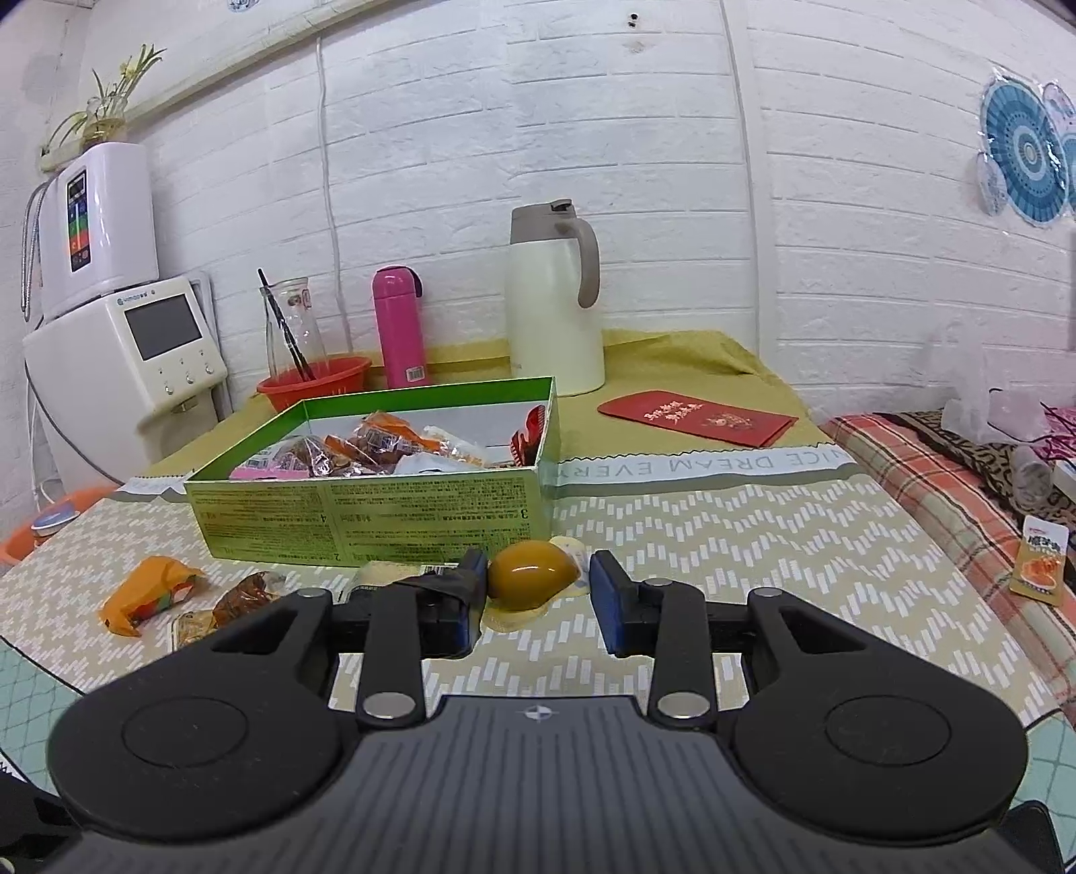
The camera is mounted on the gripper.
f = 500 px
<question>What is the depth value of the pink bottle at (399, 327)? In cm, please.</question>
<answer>71.4 cm</answer>
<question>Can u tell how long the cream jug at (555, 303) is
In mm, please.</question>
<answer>262 mm</answer>
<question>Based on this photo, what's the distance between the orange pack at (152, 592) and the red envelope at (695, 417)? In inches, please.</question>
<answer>21.5 in</answer>
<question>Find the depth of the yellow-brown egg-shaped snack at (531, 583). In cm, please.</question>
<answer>12.5 cm</answer>
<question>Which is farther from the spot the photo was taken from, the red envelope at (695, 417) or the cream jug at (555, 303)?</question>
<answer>the cream jug</answer>
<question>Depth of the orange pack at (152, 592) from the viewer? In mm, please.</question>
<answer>267 mm</answer>
